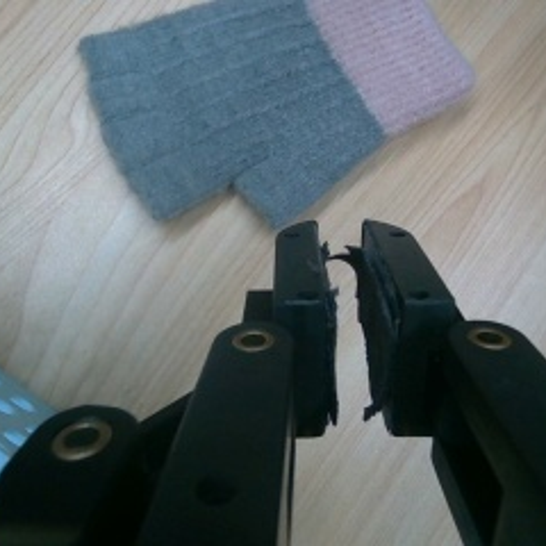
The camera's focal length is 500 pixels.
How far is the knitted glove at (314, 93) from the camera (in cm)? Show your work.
Physical size ≈ 16.4 cm
Edge pixels: (112, 151), (457, 53)
Size in pixels = √((457 − 112)² + (151 − 53)²) = 359 px
Depth = focal length × physical size ÷ size in pixels = 500 × 16.4 ÷ 359 = 22.8 cm
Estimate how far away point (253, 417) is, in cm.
6.3
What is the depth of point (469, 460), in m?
0.07
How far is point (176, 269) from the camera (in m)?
0.20
